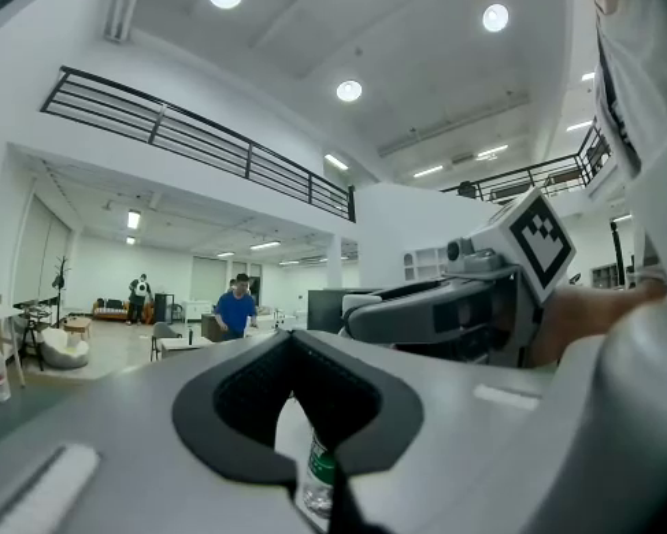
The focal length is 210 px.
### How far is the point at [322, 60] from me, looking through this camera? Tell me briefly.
The z-distance from the camera to the point at [322, 60] is 10.7 feet.

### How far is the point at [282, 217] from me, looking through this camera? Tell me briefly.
The z-distance from the camera to the point at [282, 217] is 10.9 feet.

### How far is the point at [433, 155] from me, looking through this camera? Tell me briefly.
The z-distance from the camera to the point at [433, 155] is 22.2 feet.

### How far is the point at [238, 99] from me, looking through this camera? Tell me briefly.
The z-distance from the camera to the point at [238, 99] is 9.4 feet.

